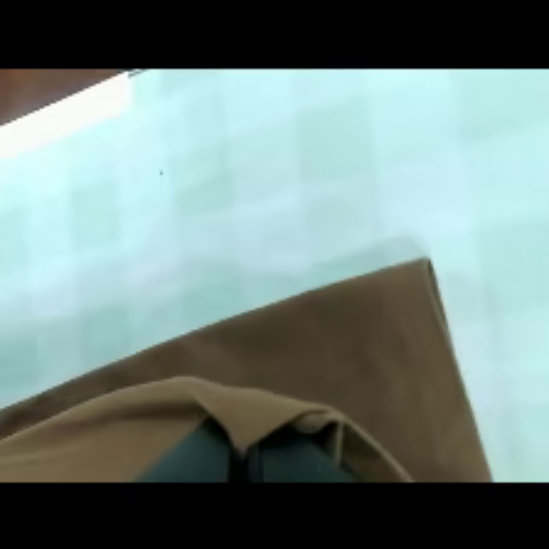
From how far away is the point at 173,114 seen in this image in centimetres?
33.7

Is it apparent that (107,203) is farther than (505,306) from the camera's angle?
Yes

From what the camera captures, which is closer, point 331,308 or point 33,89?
point 331,308

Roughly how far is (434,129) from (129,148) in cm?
17.9

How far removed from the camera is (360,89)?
29.2cm

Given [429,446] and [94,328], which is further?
[94,328]

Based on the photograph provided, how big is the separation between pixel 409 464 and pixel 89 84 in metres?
0.295

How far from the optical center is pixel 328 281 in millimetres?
288

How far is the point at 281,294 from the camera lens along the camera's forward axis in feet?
0.972

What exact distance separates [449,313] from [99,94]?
0.827ft

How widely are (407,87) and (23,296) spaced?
26.8 cm

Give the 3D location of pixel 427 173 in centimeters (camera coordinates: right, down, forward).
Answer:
(7.1, -4.7, 27.3)

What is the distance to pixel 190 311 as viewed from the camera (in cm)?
31.5

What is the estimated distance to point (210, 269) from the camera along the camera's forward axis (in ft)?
1.030

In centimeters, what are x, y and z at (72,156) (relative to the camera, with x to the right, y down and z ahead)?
(-13.2, -7.8, 36.7)

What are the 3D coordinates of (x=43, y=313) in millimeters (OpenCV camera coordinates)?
(-151, 26, 359)

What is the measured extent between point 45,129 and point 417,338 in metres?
0.278

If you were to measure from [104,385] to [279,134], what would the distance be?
176mm

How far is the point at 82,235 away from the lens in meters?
0.356

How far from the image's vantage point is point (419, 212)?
10.74 inches

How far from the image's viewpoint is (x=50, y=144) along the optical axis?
376 mm
